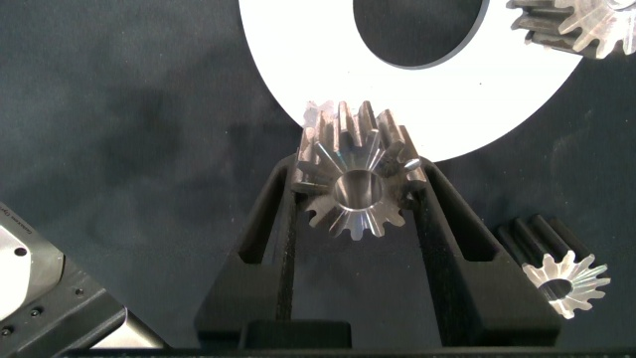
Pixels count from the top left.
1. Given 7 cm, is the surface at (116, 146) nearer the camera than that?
no
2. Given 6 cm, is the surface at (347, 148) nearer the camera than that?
no
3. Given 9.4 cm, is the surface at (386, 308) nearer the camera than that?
no
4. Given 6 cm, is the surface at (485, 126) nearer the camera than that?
no
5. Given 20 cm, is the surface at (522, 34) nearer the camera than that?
yes
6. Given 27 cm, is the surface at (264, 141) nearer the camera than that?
yes
